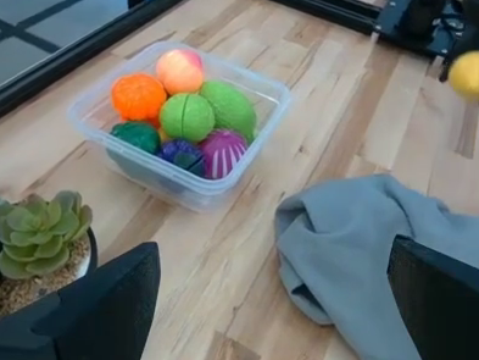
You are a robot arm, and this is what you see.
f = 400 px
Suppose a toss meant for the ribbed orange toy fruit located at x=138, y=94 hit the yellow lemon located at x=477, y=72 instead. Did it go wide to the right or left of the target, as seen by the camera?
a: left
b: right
b
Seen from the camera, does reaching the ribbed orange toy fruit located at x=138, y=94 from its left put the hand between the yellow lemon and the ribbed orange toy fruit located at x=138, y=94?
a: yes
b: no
b
